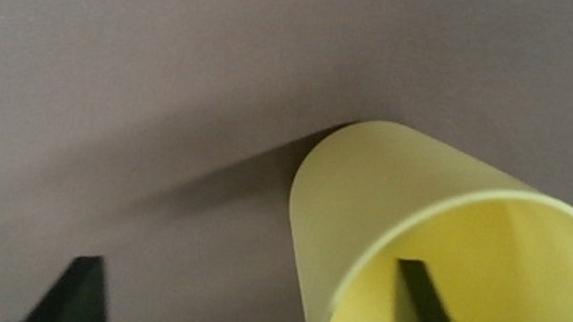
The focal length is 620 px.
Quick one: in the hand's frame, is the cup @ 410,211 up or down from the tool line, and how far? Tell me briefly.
Just 3.5 centimetres up.
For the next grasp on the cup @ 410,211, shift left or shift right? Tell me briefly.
Right!
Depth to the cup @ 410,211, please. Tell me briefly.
Approximately 13.4 centimetres.
